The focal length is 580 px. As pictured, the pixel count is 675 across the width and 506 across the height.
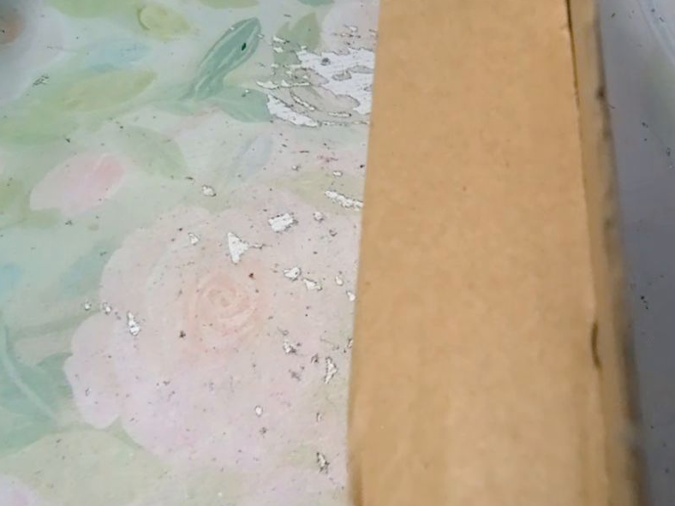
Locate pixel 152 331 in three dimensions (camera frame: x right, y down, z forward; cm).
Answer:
(-7.9, 3.4, 29.3)

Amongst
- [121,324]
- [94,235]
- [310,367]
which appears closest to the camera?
[310,367]

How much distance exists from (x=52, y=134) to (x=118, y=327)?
0.115 metres

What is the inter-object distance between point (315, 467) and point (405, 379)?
7.34 inches

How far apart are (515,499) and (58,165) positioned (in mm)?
322

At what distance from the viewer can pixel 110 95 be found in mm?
358

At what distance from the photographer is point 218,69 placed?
14.18 inches

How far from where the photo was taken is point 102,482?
0.267 metres

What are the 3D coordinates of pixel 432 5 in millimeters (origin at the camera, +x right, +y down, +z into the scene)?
(20, -46, 113)

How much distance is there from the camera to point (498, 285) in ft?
0.270

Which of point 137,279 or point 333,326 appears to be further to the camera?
point 137,279

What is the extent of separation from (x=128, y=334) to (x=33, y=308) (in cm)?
4.5

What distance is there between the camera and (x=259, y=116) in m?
0.342

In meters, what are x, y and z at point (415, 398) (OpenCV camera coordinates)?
(0.012, 0.019, 0.082)

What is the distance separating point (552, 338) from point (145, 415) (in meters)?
0.235

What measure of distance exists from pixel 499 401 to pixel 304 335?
0.692 feet

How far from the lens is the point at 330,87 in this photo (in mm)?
347

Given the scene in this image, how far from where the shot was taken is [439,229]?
9.1 centimetres

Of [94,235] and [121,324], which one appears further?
[94,235]

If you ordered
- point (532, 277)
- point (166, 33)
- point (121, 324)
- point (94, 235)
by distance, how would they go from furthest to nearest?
point (166, 33)
point (94, 235)
point (121, 324)
point (532, 277)

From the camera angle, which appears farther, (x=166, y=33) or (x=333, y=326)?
(x=166, y=33)

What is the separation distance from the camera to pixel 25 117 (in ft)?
1.170

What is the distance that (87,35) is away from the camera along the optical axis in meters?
0.380
